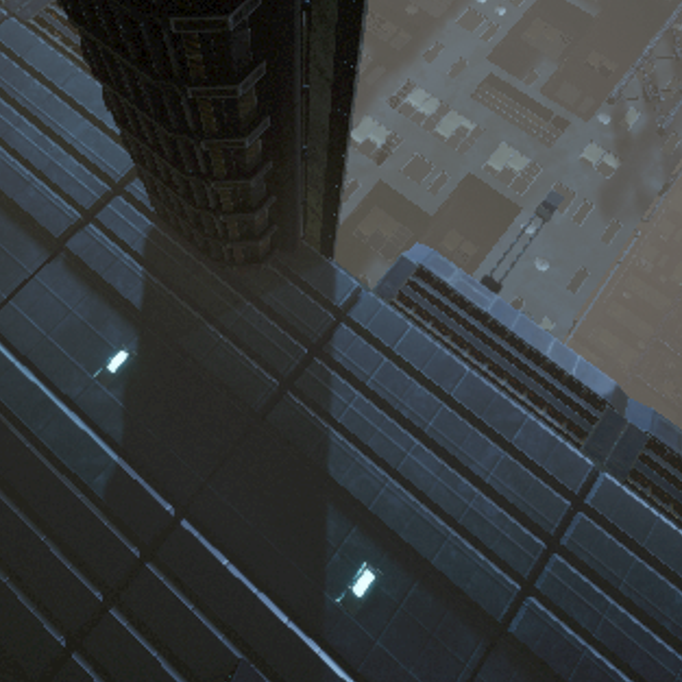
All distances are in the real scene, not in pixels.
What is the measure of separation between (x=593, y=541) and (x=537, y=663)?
2420 mm

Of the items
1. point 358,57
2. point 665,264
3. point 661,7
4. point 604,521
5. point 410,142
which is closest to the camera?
point 358,57

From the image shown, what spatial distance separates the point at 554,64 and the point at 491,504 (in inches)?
1137

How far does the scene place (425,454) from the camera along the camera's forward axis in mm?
14948

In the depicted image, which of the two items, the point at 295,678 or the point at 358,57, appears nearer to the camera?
the point at 358,57

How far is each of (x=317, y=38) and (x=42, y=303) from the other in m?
9.60

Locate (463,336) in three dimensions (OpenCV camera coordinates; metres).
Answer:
(2.70, -0.22, 16.02)

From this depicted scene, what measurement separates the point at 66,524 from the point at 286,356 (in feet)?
17.4

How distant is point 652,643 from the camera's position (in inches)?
568

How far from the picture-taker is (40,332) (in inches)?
600

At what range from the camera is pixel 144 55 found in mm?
8319

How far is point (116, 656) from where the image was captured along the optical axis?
13807 mm

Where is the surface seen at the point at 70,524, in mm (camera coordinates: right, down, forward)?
(-5258, 3396, 14246)

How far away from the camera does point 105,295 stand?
50.9 ft

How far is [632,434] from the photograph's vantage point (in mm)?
15731

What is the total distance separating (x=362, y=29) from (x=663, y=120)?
90.7 feet

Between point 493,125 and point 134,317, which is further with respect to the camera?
point 493,125

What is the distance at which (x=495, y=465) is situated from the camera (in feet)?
49.1

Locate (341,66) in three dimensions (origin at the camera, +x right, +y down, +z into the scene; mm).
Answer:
(1, -3816, 9147)

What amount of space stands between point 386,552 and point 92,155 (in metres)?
10.9

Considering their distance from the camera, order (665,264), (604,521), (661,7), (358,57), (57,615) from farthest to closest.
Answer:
(665,264), (661,7), (604,521), (57,615), (358,57)

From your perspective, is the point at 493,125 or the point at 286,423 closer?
the point at 286,423

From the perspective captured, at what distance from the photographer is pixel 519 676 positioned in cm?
1437
